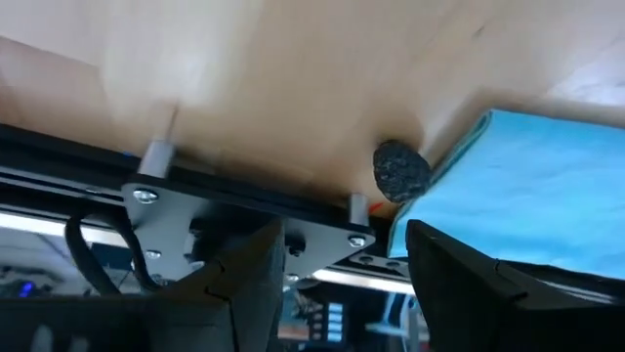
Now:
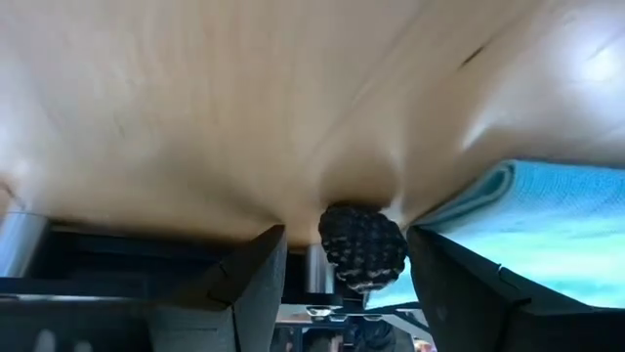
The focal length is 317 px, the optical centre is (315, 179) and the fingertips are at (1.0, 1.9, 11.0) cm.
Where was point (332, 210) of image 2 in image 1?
[383, 146]
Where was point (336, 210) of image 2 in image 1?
[385, 146]
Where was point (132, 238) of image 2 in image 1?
[221, 176]
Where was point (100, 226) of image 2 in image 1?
[206, 159]
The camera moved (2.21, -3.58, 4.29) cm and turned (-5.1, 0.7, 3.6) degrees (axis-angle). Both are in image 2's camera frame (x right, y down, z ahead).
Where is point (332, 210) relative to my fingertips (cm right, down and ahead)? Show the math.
Match in image 1: (383, 146)
Lens distortion: small
Without the rotation = (383, 146) rotated by (5.1, -0.7, -3.6) degrees = (377, 113)
Shift in y = 113 - 210 = -97 px
Pixels from centre = 113 - 179 = -66 px
Depth = (focal length · move down - pixels from centre · move ahead) / shift = (317 · (-3.58) - (-66) · 4.29) / (-97) = (-1134.86 - (-283.14)) / (-97) = -851.72 / (-97) = 8.8 cm
Right of the camera = (x - centre x) · depth / focal length = (332 - 315) · 8.8 / 317 = 0.5 cm
Down from the camera = (y - centre y) · depth / focal length = (210 - 179) · 8.8 / 317 = 0.9 cm
From the fingertips = (right, down, depth) - fingertips = (0.5, 0.9, 8.8) - (1.0, 1.9, 11.0) = (-0.5, -1.0, -2.2) cm
If I closed now, would that point be between the fingertips? maybe
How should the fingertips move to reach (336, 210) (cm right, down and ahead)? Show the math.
Match in image 1: (385, 146)
Lens distortion: small
Without the rotation = (385, 146) rotated by (5.1, -0.7, -3.6) degrees = (379, 113)
Shift in y = 113 - 210 = -97 px
Pixels from centre = 113 - 179 = -66 px
Depth = (focal length · move down - pixels from centre · move ahead) / shift = (317 · (-3.58) - (-66) · 4.29) / (-97) = (-1134.86 - (-283.14)) / (-97) = -851.72 / (-97) = 8.8 cm
Right of the camera = (x - centre x) · depth / focal length = (336 - 315) · 8.8 / 317 = 0.6 cm
Down from the camera = (y - centre y) · depth / focal length = (210 - 179) · 8.8 / 317 = 0.9 cm
From the fingertips = (right, down, depth) - fingertips = (0.6, 0.9, 8.8) - (1.0, 1.9, 11.0) = (-0.4, -1.0, -2.2) cm
If I closed now, would that point be between the fingertips? maybe
